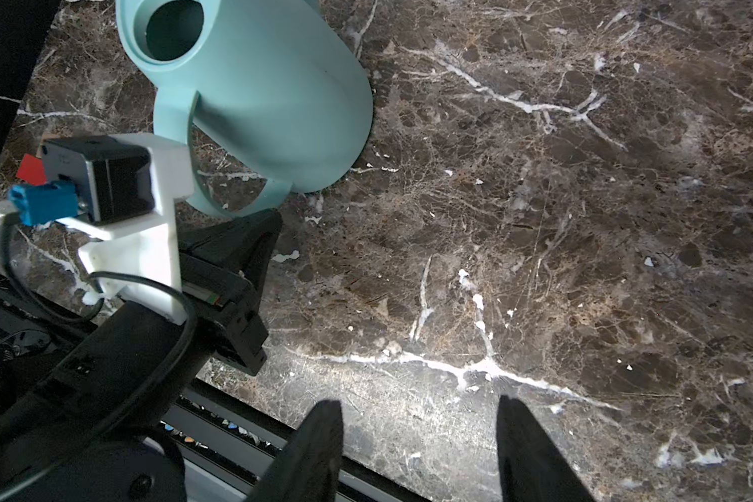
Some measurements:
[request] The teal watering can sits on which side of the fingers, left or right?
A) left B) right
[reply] A
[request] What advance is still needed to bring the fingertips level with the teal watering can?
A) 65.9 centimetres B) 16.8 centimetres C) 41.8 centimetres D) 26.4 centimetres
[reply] B
